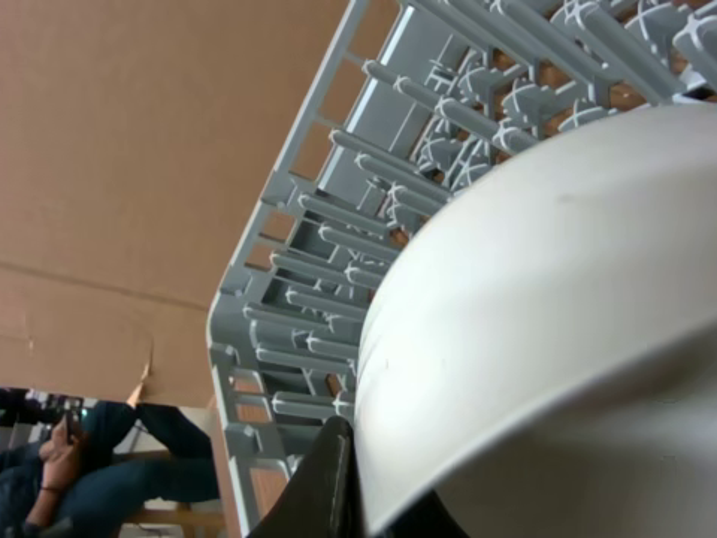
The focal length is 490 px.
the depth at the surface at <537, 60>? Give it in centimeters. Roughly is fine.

approximately 30 cm

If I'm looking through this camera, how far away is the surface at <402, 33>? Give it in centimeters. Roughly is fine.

approximately 37 cm

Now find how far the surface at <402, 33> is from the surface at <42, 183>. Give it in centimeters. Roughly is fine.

approximately 35 cm

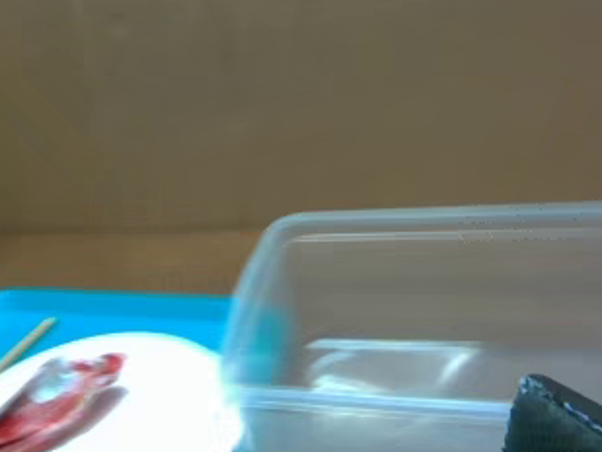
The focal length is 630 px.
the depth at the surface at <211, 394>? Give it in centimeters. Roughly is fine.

approximately 39 cm

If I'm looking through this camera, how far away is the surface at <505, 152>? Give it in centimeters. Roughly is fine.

approximately 60 cm

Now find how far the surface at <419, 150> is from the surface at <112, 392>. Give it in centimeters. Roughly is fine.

approximately 36 cm

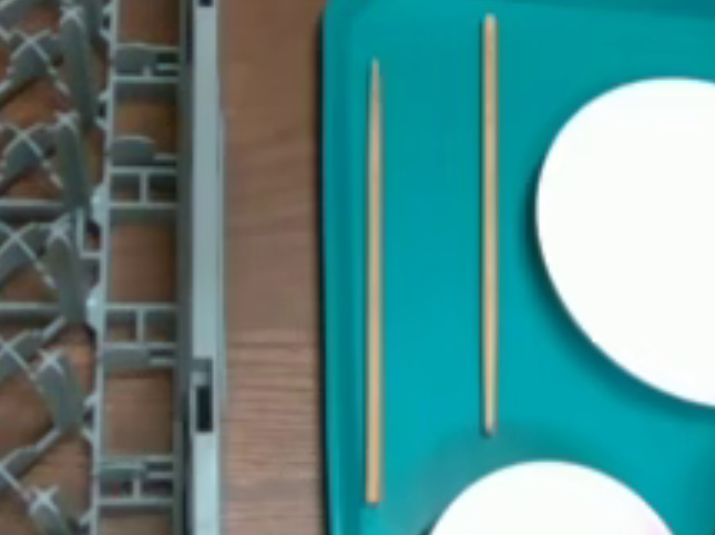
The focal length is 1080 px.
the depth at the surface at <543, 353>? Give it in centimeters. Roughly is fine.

approximately 53 cm

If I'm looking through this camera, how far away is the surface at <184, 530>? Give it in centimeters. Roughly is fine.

approximately 42 cm

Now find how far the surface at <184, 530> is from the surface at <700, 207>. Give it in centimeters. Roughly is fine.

approximately 32 cm

